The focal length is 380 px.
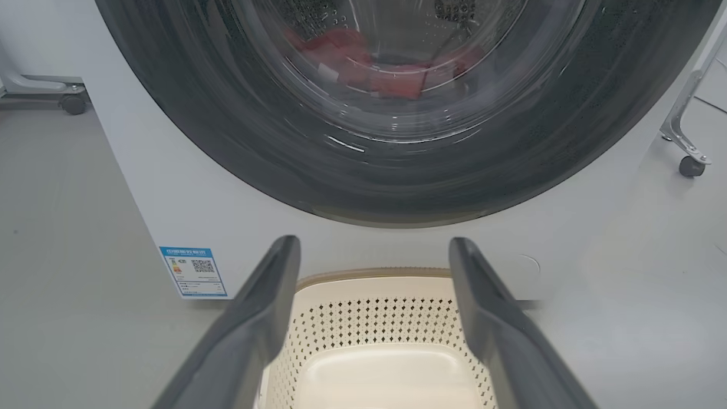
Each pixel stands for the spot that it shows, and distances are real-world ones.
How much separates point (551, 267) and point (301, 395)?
0.38m

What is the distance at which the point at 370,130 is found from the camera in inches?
15.55

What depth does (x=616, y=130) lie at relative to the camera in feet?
1.06

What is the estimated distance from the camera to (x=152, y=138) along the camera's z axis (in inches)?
15.04

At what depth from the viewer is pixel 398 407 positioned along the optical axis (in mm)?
465

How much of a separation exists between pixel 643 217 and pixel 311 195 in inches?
31.94

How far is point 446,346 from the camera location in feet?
1.70

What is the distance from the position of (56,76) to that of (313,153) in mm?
1056

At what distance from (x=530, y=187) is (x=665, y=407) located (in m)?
0.41

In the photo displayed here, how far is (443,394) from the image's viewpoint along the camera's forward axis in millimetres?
479

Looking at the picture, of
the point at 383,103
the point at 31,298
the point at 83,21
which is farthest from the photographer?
the point at 31,298

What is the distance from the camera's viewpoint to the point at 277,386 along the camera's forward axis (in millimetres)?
396

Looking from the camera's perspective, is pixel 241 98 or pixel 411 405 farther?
pixel 411 405

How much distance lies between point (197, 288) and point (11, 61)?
0.97m

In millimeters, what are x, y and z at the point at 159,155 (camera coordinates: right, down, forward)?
(-211, -50, 395)

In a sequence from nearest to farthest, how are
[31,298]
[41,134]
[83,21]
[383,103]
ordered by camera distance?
1. [83,21]
2. [383,103]
3. [31,298]
4. [41,134]

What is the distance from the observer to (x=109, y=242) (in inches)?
26.68

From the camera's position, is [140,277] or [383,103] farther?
[140,277]

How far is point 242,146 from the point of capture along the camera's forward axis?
14.04 inches

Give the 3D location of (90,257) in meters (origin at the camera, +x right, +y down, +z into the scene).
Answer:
(-0.467, 0.091, 0.648)

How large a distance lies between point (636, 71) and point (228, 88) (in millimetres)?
348

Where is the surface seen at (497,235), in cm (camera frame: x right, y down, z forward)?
(17.4, 4.2, 47.4)

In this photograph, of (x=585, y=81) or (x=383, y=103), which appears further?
(x=383, y=103)
